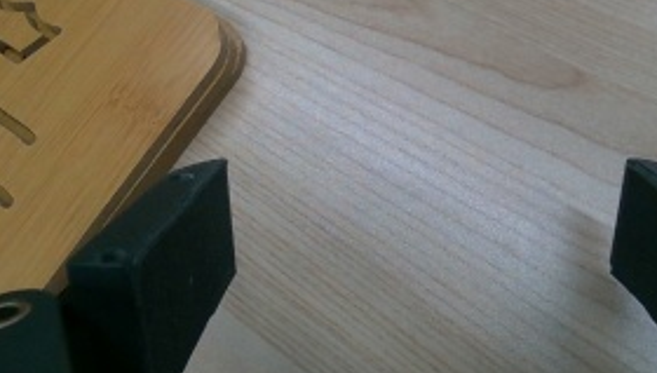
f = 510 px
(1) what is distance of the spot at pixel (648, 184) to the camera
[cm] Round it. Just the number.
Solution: 8
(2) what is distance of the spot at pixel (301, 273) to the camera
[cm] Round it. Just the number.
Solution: 12
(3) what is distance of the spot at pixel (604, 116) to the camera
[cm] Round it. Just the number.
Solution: 12
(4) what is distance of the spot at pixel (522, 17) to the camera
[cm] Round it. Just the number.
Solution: 13
